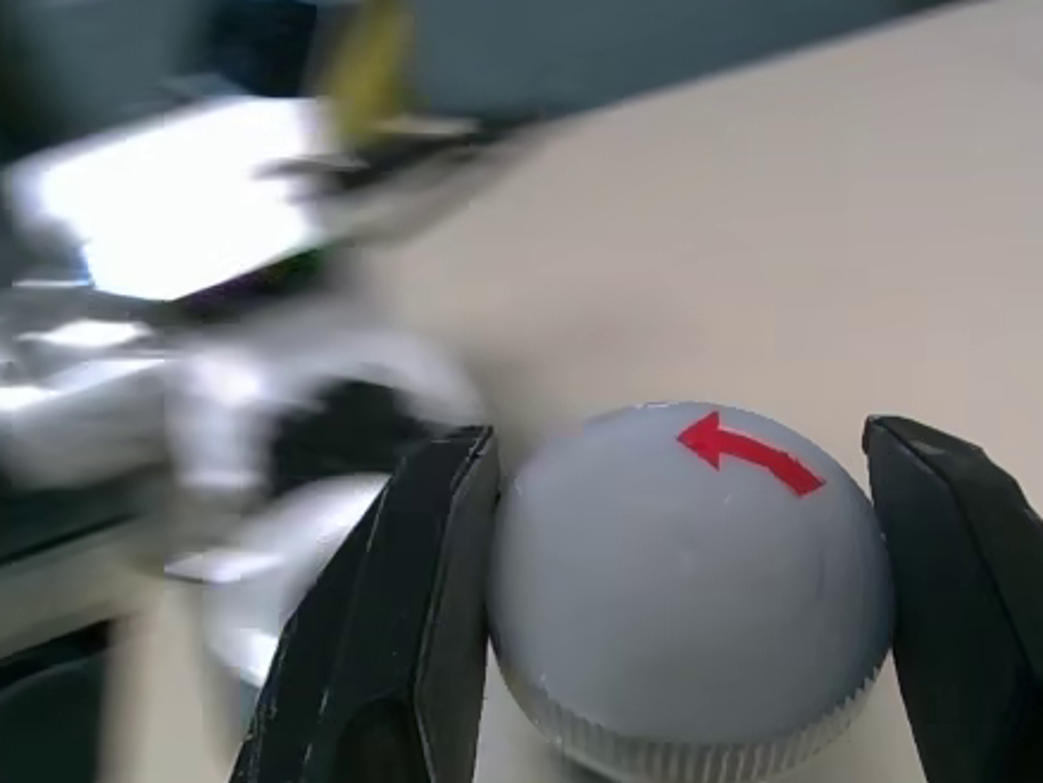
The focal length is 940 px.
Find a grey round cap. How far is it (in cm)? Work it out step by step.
Pixel: (694, 579)
Endpoints: (491, 596), (891, 596)
Size in pixels = 891 - 491 = 400 px
Actual size ≈ 4.7 cm
Depth = focal length × actual size / size in pixels = 940 × 4.7 / 400 = 11.0 cm
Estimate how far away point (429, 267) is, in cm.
58.4
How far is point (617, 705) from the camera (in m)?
0.100
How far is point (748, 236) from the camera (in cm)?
54.1
